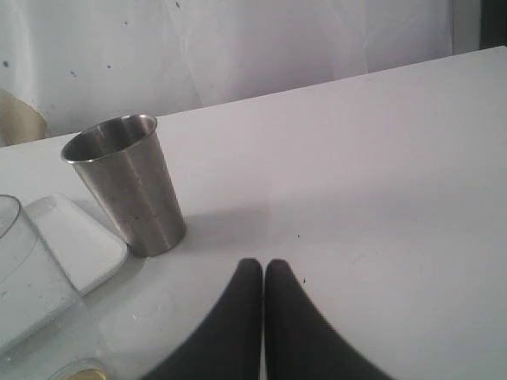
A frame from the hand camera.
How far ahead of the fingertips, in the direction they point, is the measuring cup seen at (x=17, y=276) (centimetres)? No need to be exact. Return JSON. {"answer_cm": 11}
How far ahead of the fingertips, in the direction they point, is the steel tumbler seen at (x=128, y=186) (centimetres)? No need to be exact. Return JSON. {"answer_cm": 28}
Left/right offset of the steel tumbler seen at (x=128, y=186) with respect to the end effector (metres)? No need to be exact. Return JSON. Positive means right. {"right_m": -0.12}
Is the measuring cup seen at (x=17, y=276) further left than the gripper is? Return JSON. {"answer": true}
